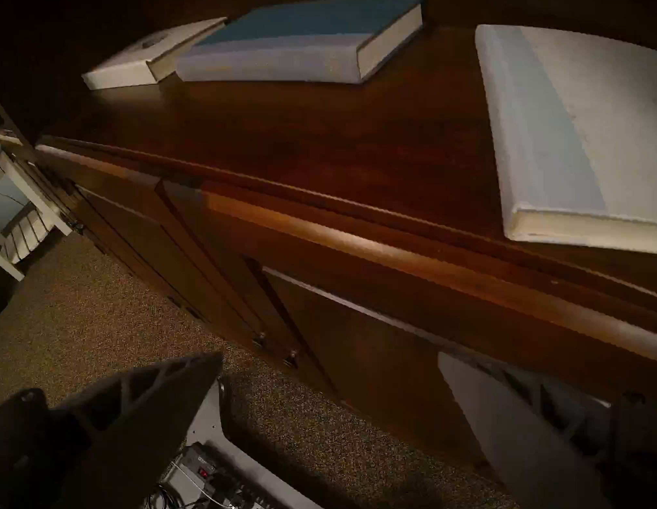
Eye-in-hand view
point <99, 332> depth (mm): 1127
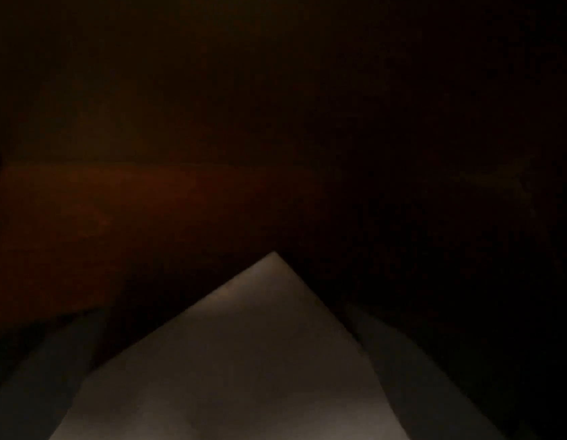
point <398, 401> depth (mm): 82
